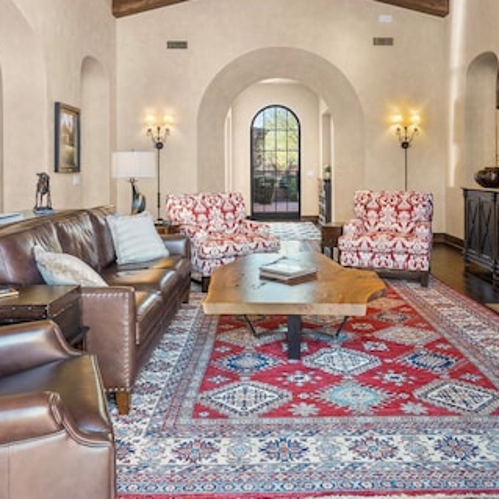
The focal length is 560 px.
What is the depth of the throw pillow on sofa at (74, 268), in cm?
293.2
